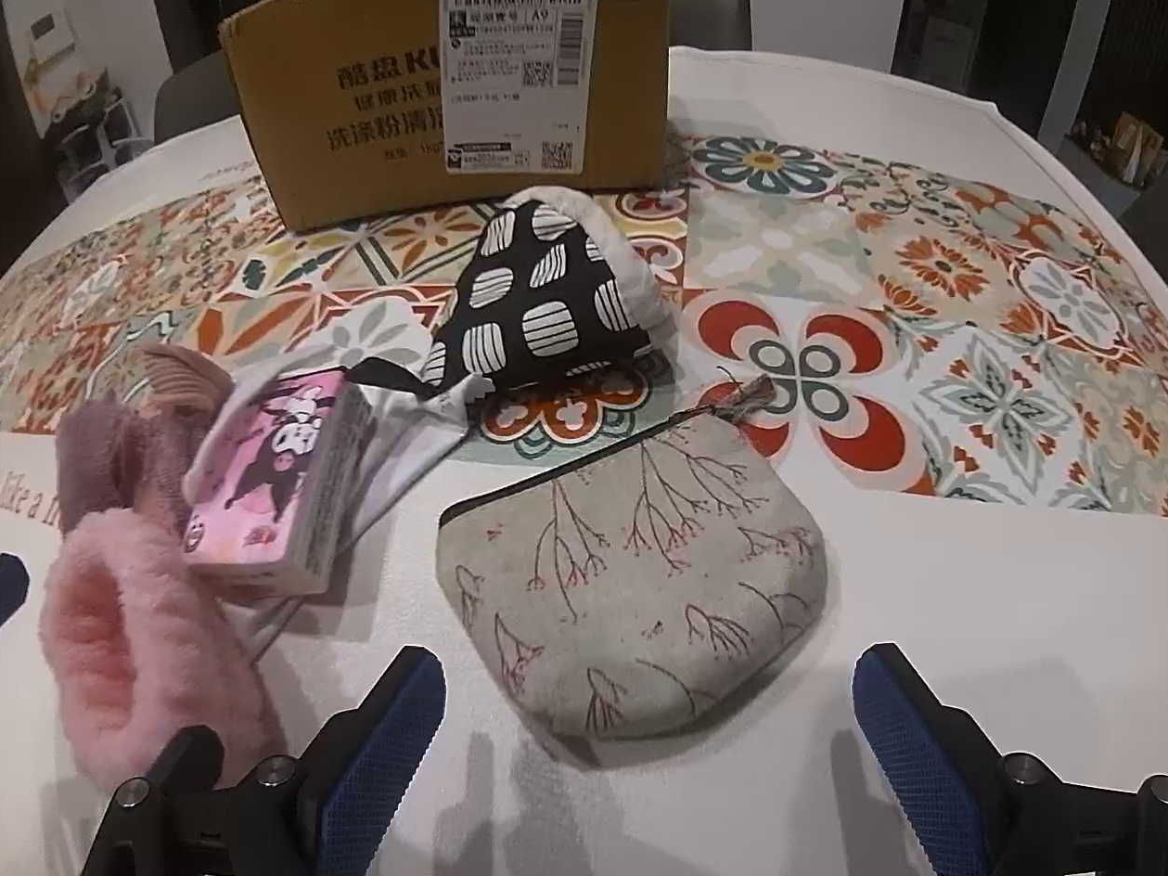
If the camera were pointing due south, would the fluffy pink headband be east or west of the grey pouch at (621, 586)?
east
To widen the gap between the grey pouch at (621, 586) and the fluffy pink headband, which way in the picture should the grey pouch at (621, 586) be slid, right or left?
right
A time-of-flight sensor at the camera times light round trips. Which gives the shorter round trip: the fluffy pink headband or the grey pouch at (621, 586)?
the fluffy pink headband
